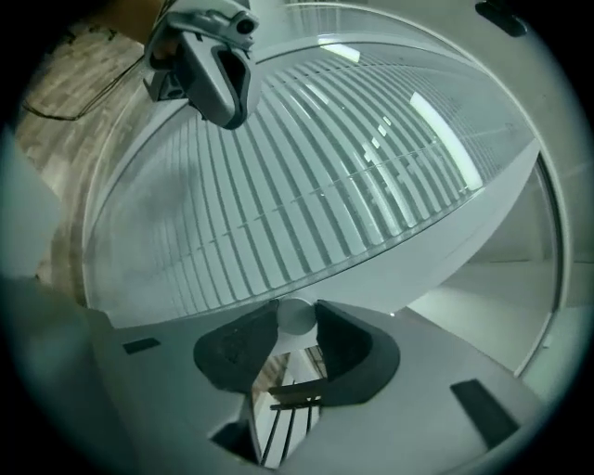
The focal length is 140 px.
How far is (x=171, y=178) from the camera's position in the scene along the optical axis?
8.48 inches

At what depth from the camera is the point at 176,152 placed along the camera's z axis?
0.742 feet
